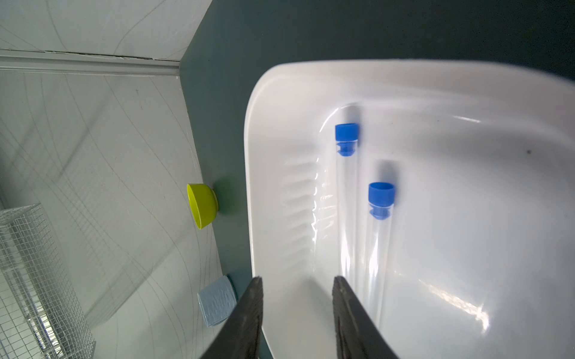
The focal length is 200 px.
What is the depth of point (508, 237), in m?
0.094
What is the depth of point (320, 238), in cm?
20.3
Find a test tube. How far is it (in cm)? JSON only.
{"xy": [382, 191], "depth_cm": 12.8}
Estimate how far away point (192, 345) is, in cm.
66.9
